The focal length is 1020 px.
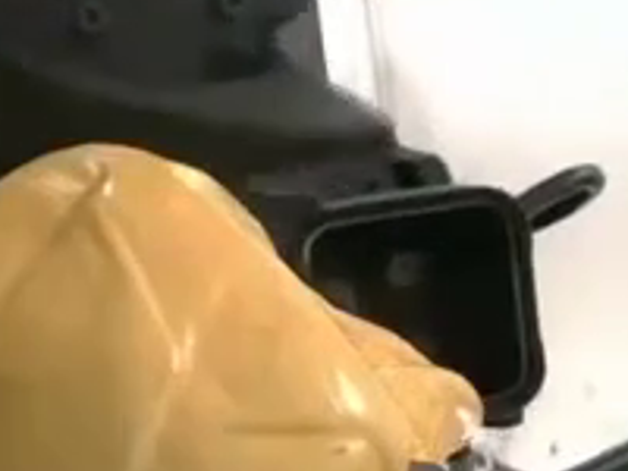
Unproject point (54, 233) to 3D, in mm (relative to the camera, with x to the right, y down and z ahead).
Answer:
(-25, 0, 97)

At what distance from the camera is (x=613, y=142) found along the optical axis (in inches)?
107.64

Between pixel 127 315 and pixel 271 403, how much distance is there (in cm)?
1.5

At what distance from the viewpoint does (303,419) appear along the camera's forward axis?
9.4 centimetres

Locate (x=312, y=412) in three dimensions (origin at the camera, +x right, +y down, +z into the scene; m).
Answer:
(0.000, 0.016, 0.094)

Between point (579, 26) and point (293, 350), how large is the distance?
2.75 m

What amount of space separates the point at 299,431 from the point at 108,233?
0.03 meters

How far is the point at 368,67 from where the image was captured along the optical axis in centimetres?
350.2

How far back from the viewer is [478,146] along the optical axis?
314.6cm

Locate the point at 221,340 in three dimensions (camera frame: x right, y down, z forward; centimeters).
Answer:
(-0.9, 1.0, 9.5)

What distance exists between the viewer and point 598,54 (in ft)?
8.88

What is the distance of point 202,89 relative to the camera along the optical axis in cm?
19.2

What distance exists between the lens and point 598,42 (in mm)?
2697

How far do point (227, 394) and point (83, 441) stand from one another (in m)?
0.01

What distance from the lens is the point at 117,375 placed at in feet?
0.29

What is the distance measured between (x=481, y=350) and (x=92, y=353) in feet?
0.50

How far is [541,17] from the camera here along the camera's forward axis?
2.83 meters
